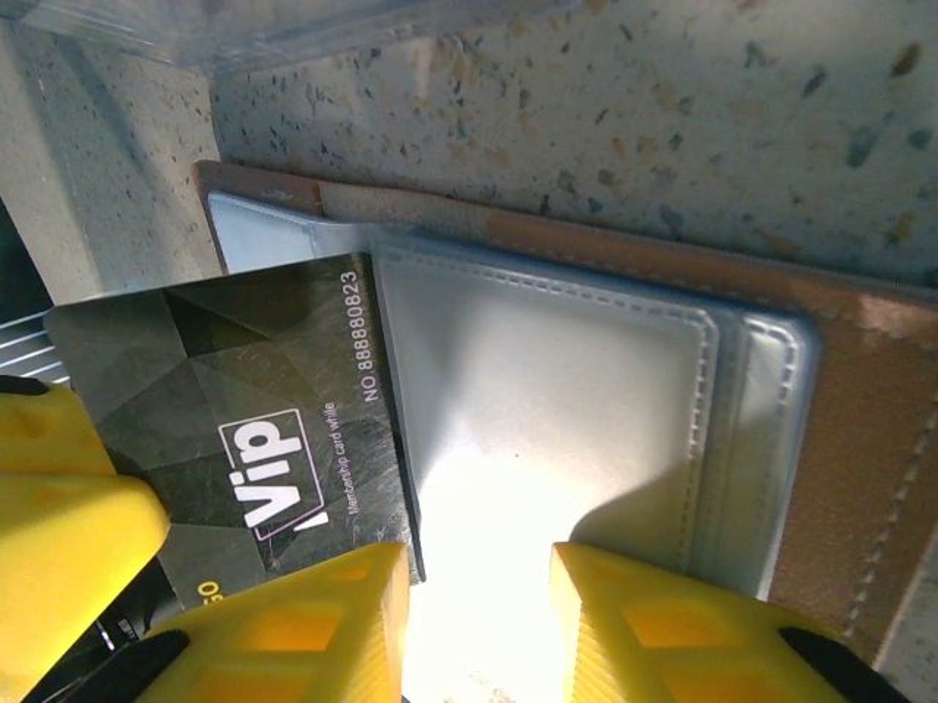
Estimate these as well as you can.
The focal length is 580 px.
Seen from the gripper's frame, the fingertips reach the black credit card seen at column 249, row 425 by moving 40 mm left, 17 mm up and 17 mm forward.
